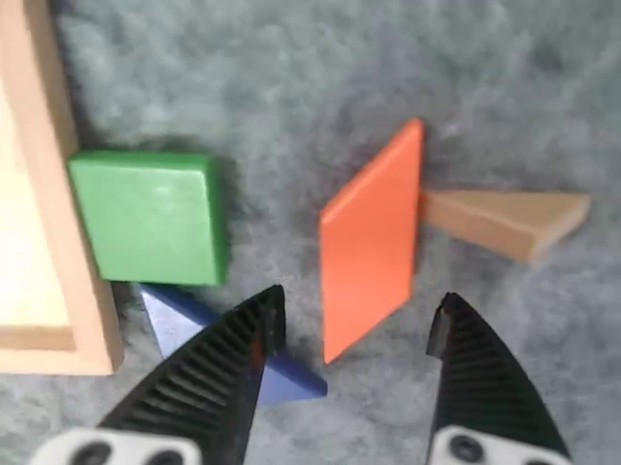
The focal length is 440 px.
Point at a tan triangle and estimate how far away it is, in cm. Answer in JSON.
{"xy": [505, 221], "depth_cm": 10.2}
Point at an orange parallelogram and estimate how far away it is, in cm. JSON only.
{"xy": [374, 242], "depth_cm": 11.5}
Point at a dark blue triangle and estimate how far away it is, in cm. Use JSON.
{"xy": [170, 315], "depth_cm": 12.7}
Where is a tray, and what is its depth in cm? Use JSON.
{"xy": [82, 310], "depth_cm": 12.6}
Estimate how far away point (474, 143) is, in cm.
11.1
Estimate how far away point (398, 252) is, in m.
0.116
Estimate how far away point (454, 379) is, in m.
0.090
